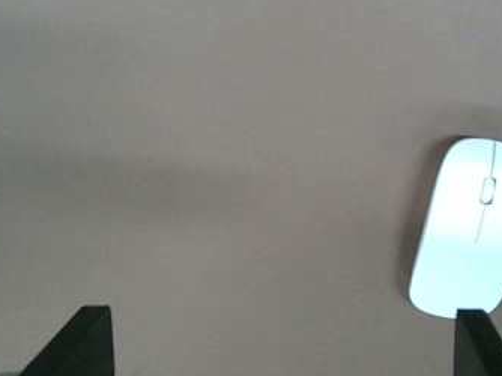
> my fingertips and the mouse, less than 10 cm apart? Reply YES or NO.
NO
